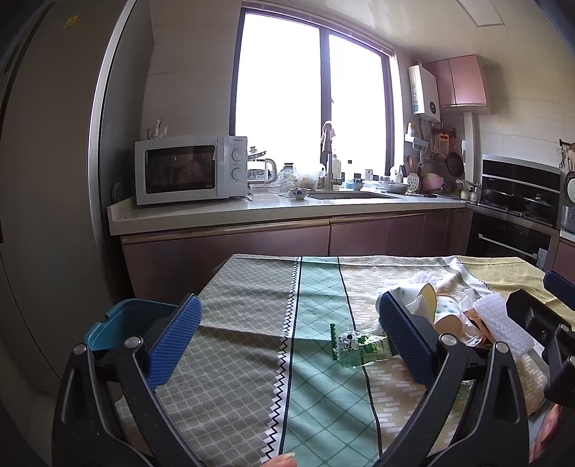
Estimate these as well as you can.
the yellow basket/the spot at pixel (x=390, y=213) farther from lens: yellow basket not found
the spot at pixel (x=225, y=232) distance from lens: 25.1in
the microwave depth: 28.5in
